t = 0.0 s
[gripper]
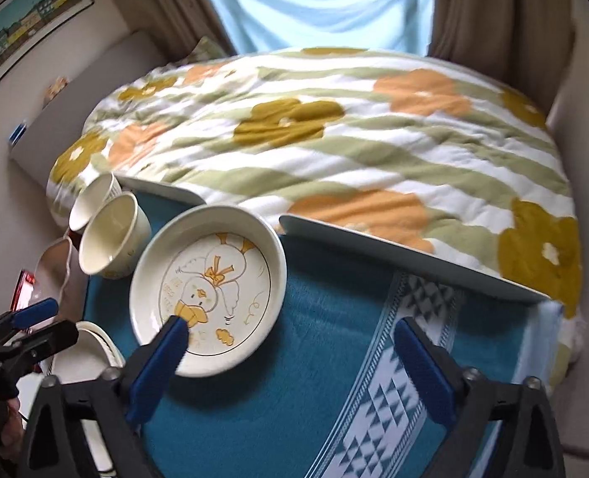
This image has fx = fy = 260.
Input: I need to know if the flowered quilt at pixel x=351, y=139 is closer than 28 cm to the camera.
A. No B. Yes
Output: A. No
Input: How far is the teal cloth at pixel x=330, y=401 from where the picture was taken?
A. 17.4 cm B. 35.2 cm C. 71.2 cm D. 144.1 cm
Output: A. 17.4 cm
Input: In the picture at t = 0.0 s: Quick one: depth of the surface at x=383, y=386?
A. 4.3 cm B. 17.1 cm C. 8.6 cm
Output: B. 17.1 cm
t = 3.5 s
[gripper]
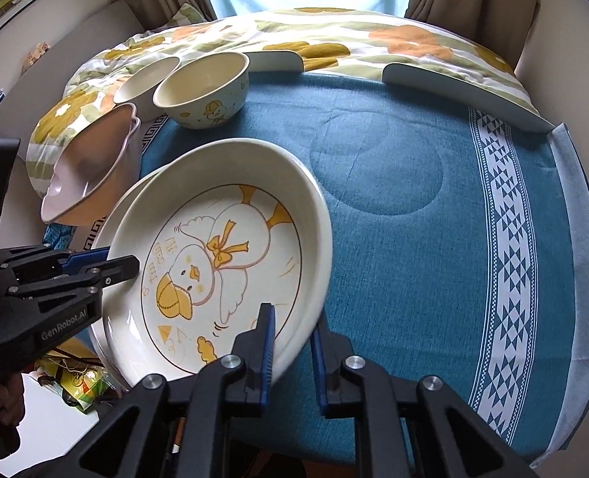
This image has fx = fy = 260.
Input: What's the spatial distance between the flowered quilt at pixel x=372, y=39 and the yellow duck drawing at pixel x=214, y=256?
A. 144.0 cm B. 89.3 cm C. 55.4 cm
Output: B. 89.3 cm
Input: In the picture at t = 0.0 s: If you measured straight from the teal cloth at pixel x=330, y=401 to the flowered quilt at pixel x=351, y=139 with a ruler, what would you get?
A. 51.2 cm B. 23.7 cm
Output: A. 51.2 cm
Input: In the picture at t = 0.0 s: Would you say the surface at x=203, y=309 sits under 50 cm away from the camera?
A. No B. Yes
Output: B. Yes
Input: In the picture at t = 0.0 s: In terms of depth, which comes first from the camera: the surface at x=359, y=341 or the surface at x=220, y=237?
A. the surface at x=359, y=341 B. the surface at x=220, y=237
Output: A. the surface at x=359, y=341
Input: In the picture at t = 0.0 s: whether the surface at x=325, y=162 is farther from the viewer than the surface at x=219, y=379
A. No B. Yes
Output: B. Yes
